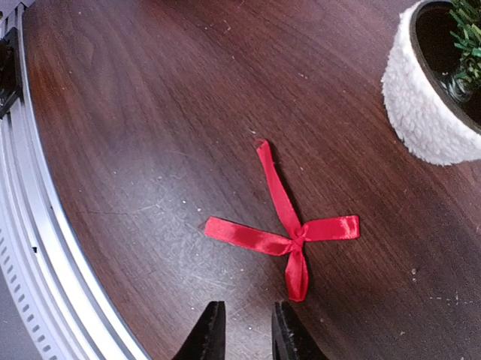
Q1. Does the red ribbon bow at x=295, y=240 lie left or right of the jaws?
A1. right

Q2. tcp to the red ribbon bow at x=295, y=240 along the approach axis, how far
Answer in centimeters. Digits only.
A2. 5.7

